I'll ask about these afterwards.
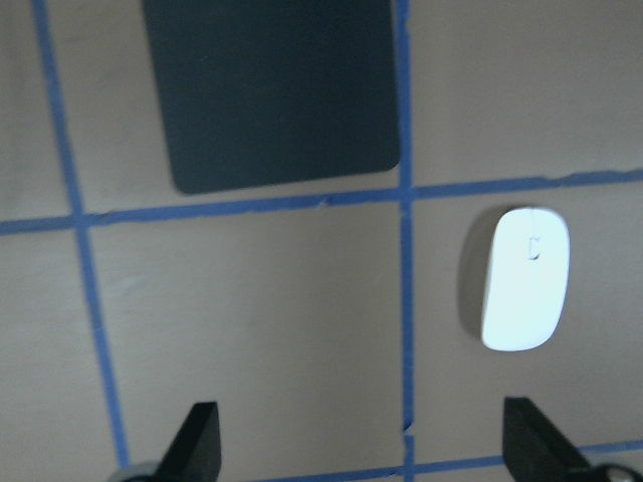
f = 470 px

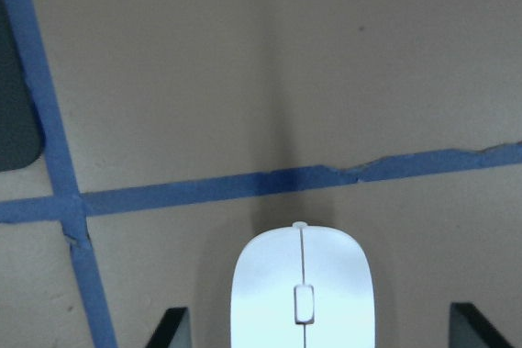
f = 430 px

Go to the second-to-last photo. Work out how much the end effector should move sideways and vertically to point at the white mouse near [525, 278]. 141 millimetres right / 7 millimetres up
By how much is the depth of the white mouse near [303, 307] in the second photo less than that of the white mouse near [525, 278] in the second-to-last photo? 193 millimetres
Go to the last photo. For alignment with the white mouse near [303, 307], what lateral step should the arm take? 5 millimetres left
